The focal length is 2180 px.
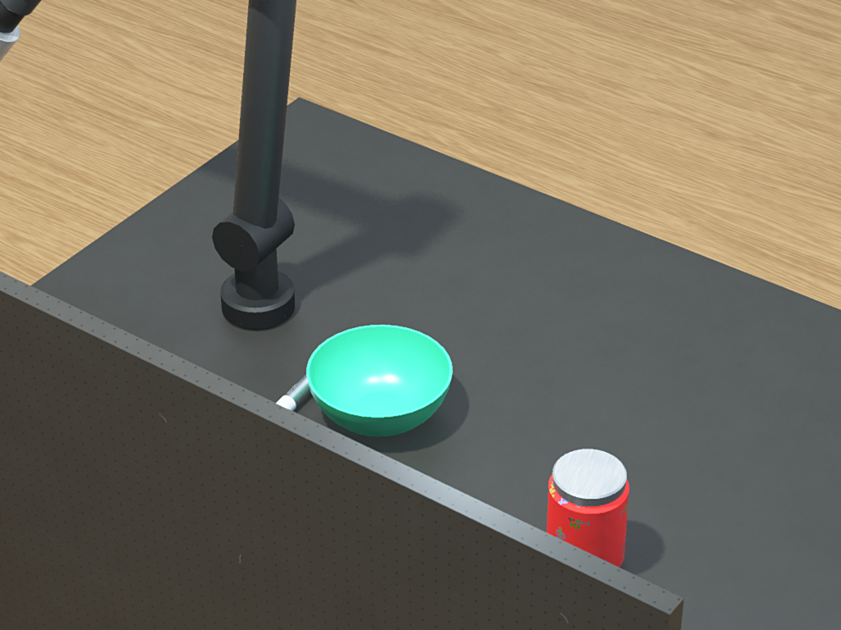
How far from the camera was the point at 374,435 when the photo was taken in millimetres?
2526

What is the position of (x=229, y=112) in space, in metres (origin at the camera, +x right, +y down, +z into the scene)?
(-0.393, -0.417, 4.480)

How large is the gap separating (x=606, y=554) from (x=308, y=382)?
1.513ft

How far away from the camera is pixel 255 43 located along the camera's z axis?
2462 mm

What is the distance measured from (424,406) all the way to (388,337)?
15.2cm

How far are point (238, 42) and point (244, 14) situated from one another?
0.393 feet

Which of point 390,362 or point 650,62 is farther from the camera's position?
point 650,62

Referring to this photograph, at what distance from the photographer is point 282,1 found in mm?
2419

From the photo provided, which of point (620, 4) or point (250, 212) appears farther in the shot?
point (620, 4)

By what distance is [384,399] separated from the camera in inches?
102.39

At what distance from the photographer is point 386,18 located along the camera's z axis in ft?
15.685

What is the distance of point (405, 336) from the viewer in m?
2.613

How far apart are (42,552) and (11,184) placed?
7.588ft

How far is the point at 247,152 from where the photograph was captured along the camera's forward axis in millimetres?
2565

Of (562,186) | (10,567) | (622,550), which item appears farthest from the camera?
(562,186)

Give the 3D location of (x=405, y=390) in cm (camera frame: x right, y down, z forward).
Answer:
(-1.8, 9.0, 261.1)

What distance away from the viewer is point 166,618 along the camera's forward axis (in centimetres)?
198.6
